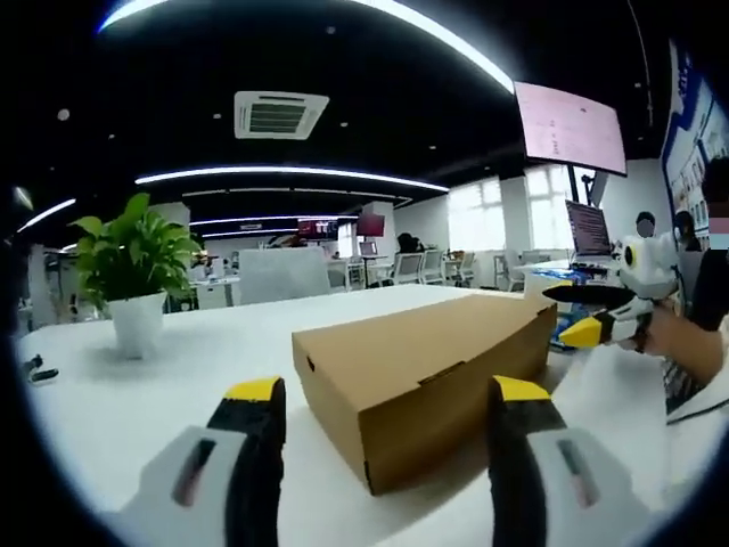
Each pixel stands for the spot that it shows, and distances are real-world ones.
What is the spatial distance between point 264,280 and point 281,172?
384.9 cm

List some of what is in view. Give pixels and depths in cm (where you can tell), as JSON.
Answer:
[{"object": "air vent", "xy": [279, 114], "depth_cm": 192.8}, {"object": "hanging screen", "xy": [570, 125]}, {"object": "white table", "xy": [137, 399]}]

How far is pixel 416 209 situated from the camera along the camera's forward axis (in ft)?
20.146

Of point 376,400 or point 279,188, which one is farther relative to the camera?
point 279,188

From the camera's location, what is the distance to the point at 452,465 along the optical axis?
5.58 inches

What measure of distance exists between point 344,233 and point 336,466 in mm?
5561

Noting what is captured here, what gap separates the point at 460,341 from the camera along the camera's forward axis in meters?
0.190

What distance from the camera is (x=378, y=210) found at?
586.3 centimetres

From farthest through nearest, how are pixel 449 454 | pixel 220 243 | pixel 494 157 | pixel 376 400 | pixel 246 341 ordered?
pixel 220 243 > pixel 494 157 > pixel 246 341 > pixel 449 454 > pixel 376 400

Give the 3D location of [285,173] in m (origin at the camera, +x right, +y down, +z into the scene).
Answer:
(-1.874, -1.997, 4.093)

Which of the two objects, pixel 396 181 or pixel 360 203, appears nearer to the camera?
pixel 396 181

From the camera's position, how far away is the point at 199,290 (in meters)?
2.409

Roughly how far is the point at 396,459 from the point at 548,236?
16.817 ft

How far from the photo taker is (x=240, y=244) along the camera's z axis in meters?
5.145

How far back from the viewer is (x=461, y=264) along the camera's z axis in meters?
4.565

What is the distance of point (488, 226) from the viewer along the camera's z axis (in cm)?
491.1

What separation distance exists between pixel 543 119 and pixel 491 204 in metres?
4.609

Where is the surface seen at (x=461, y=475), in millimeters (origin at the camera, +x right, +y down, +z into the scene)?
(61, 152, 129)
